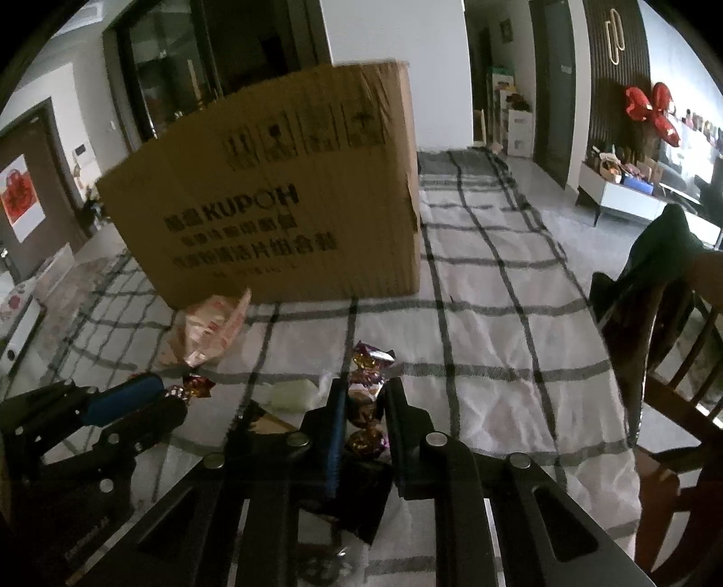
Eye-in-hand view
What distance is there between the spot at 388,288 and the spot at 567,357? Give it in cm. 12.7 centimeters
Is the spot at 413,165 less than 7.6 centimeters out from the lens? no
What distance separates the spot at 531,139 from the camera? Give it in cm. 230.6 centimeters
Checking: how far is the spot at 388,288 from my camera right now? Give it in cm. 18.7 centimeters
